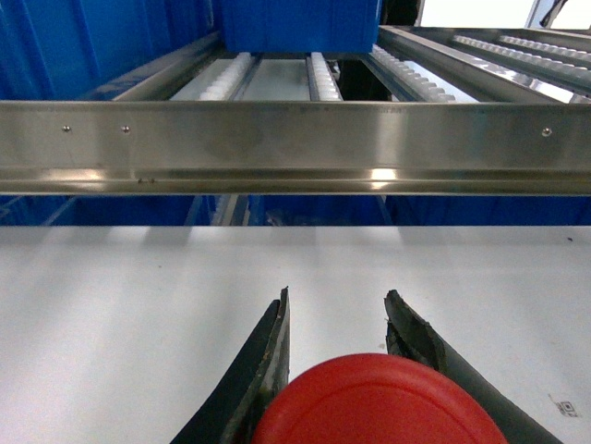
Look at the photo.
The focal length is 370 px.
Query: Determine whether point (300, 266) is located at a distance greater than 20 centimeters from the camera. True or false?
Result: True.
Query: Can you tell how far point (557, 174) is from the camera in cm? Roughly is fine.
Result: Close to 40 centimeters.
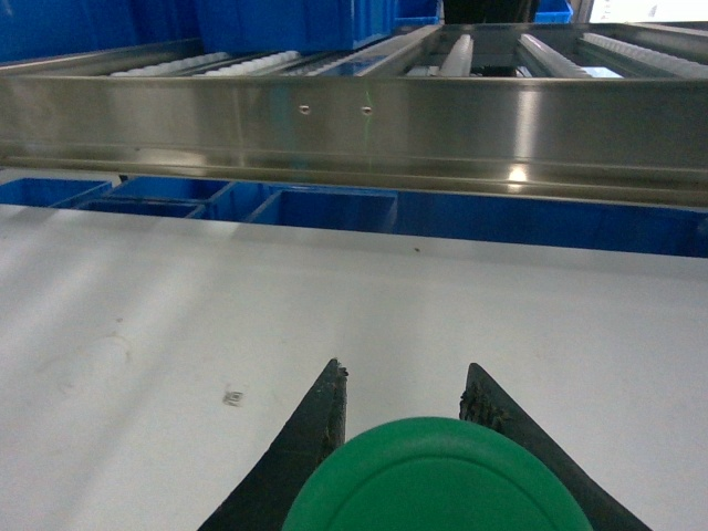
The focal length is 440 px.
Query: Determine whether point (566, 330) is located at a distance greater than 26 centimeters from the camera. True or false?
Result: True.
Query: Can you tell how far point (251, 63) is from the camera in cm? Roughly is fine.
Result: Close to 67 centimeters.
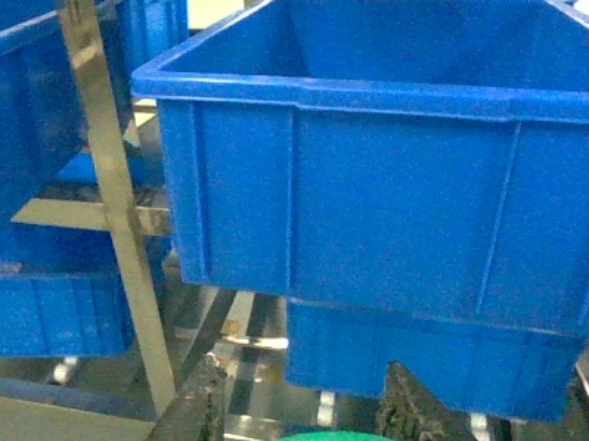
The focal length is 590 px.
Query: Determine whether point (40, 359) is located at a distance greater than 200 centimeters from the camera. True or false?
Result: False.
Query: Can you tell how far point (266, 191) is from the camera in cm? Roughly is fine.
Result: Close to 42 centimeters.
